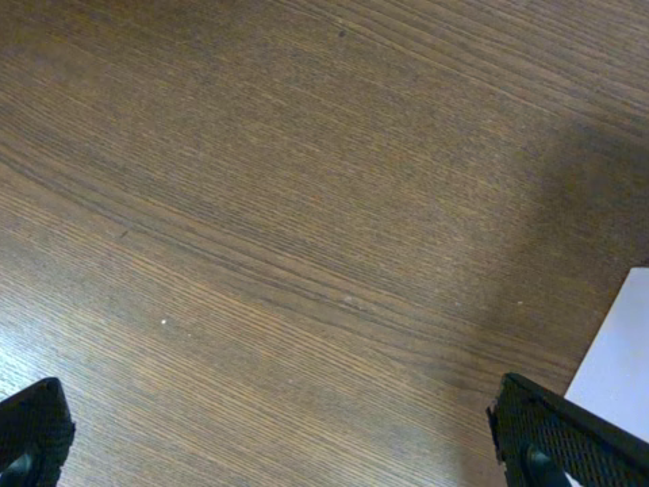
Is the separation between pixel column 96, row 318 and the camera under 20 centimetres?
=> no
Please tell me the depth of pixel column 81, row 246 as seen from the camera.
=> About 26.3 centimetres.
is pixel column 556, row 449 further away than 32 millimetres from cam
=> yes
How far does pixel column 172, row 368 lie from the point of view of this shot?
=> Its depth is about 26.3 centimetres.
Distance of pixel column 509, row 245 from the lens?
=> Maybe 26.9 centimetres.
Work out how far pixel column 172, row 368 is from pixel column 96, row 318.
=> roughly 5.7 centimetres
